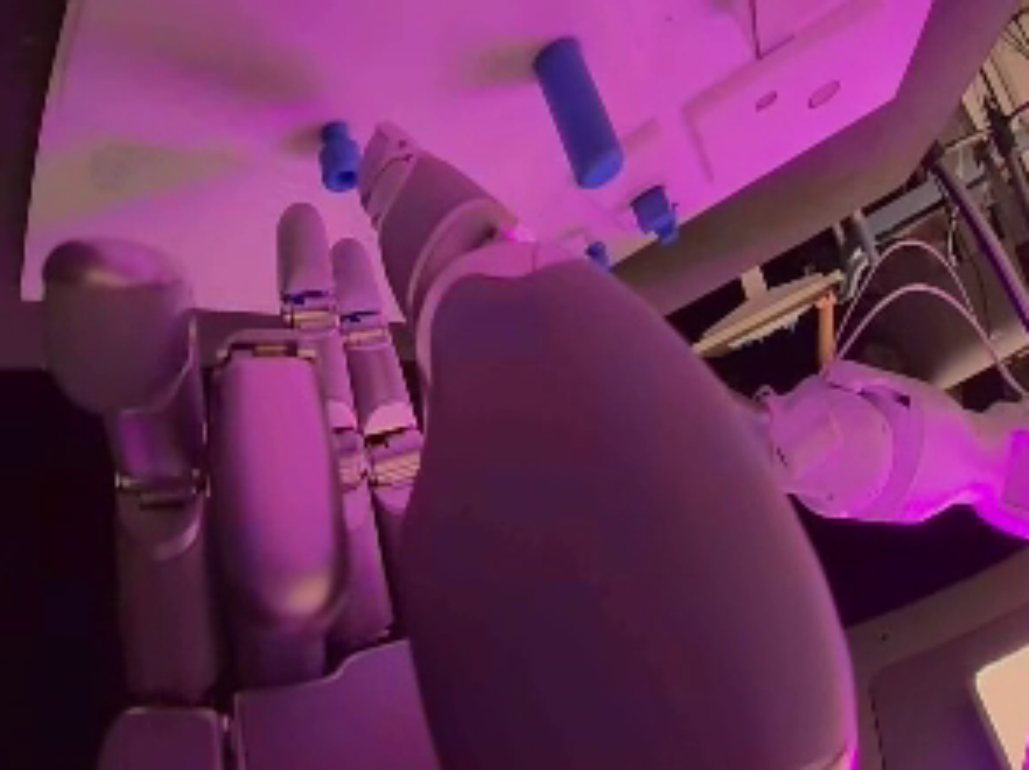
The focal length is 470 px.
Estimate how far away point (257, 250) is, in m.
0.194
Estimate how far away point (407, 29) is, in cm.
12.5
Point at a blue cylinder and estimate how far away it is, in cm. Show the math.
Position in the image: (575, 110)
Endpoints: (552, 42), (604, 179)
Size in the image = √((604 - 552)² + (179 - 42)²) = 147 px
Physical size ≈ 4.3 cm
Distance from the camera = focal length × physical size / size in the image = 470 × 4.3 / 147 = 13.7 cm
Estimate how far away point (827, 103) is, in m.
0.232
